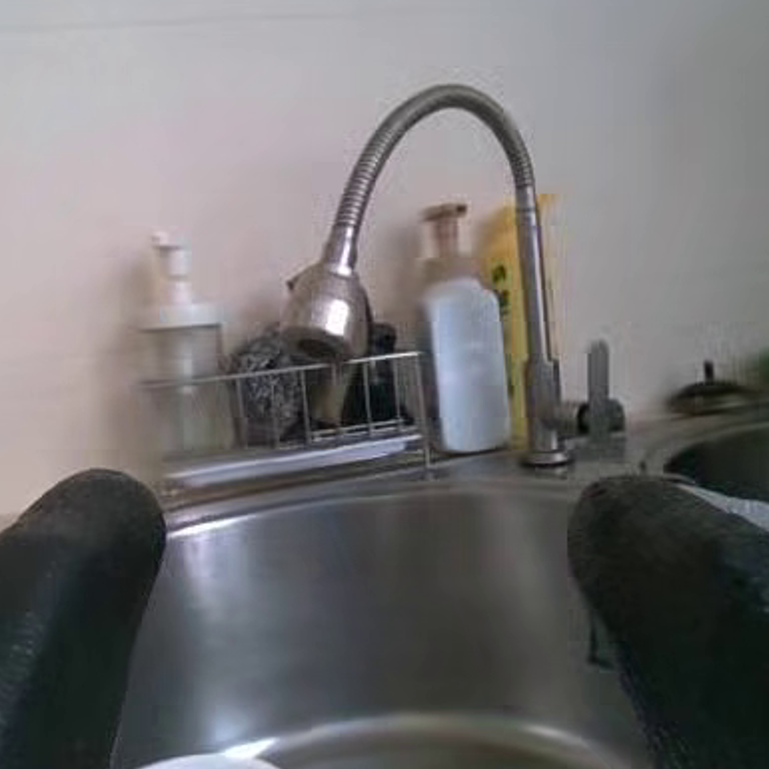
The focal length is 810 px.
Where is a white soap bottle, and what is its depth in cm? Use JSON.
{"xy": [460, 328], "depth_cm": 59.2}
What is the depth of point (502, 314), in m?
0.632
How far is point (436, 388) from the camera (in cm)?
59.9
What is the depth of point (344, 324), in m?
0.378
